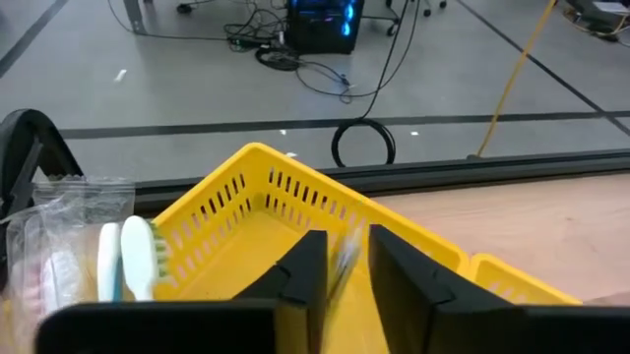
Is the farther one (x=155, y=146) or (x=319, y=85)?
(x=319, y=85)

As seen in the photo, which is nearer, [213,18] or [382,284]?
[382,284]

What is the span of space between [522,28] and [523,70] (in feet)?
3.207

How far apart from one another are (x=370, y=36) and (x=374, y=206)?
8.755ft

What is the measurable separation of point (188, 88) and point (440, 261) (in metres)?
1.916

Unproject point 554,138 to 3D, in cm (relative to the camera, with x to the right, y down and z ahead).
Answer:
(142.3, -25.2, 189.5)

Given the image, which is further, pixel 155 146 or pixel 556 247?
pixel 155 146

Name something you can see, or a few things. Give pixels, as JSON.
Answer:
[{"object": "silvery-clear packet", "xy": [344, 258]}]

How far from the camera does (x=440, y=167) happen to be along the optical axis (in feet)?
0.908

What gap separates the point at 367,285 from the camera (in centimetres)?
21.3

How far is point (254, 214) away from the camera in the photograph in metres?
0.234

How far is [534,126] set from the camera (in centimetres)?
195.3

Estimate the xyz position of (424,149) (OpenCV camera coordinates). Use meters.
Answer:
(0.566, -0.159, 1.683)

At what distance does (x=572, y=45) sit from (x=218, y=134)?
10.902 ft

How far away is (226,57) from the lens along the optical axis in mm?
2096

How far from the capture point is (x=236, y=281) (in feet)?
0.669

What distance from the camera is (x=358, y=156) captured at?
1.519 meters

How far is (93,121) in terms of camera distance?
60.90 inches
